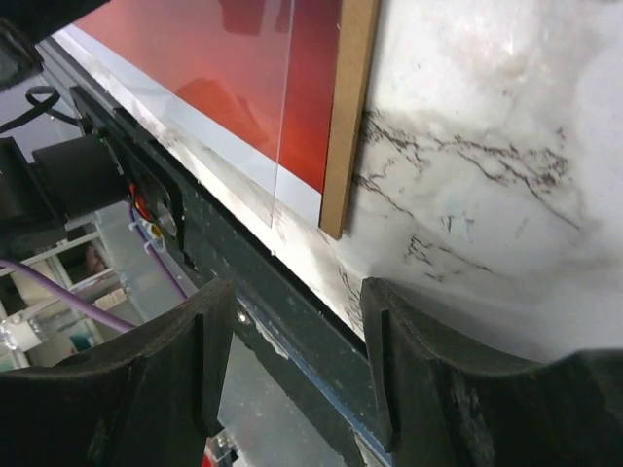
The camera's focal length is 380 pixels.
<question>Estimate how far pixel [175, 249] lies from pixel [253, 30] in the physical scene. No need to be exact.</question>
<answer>~253 mm</answer>
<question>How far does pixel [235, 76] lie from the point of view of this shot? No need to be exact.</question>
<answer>~158 mm</answer>
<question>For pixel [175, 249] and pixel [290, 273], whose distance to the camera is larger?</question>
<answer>pixel [175, 249]</answer>
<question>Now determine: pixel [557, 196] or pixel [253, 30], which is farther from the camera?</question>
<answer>pixel [253, 30]</answer>
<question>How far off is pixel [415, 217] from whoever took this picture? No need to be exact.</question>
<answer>~121 mm</answer>
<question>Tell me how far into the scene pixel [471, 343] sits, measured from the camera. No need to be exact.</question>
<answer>~81 mm</answer>
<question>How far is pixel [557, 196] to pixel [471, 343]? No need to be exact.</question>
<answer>~39 mm</answer>
